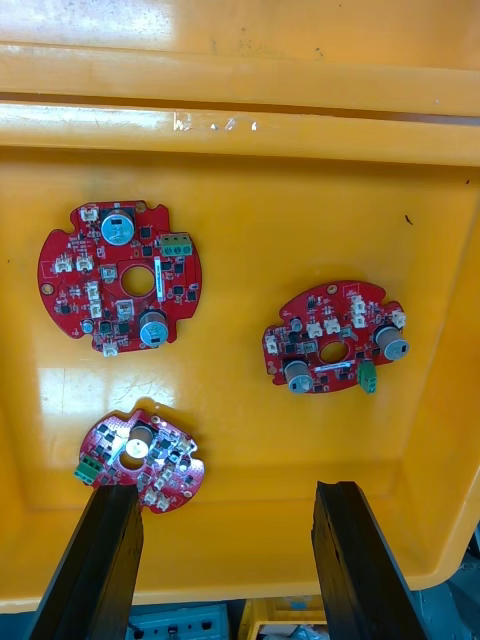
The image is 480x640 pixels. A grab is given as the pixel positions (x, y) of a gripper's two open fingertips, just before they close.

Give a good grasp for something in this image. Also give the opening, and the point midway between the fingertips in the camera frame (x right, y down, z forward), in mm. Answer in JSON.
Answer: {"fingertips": [[359, 389], [374, 268]], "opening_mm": 90, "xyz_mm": [89, 15, 258]}

